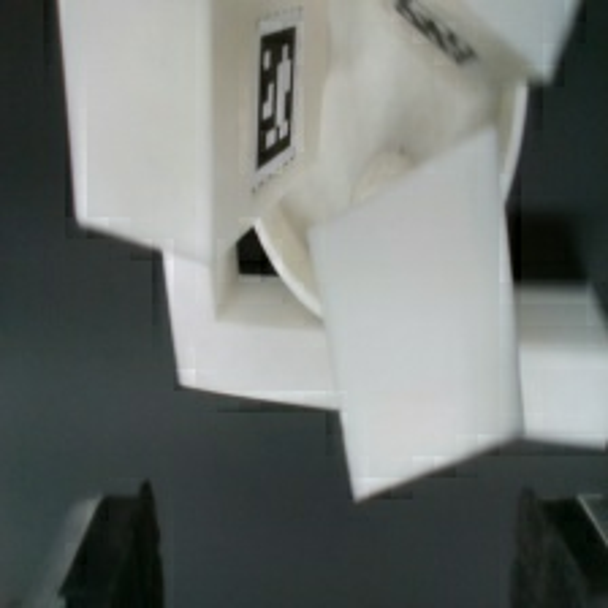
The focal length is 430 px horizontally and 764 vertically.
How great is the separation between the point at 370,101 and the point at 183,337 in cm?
9.6

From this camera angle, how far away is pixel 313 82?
0.146 metres

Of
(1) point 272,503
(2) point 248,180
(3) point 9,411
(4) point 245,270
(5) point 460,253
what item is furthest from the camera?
(3) point 9,411

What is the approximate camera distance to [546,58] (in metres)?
0.075

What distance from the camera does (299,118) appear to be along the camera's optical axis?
13.7 cm

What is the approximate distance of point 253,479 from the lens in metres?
0.235

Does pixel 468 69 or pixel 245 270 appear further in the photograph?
pixel 245 270

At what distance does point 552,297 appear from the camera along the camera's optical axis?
0.563 feet

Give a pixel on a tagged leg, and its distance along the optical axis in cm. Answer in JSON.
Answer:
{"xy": [232, 123], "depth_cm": 10.1}

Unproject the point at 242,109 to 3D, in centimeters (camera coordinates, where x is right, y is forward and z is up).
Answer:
(-1.6, 10.4, 2.6)

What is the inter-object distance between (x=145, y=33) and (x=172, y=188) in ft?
0.062

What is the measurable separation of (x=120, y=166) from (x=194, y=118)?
0.020 m

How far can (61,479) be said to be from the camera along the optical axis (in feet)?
0.875

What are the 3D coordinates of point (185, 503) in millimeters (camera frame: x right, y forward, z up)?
(-71, 249, -67)

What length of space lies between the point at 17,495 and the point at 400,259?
11.70 inches

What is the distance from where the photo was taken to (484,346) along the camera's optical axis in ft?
0.263

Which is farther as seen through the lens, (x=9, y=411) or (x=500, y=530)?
(x=9, y=411)

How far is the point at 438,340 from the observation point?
82 millimetres
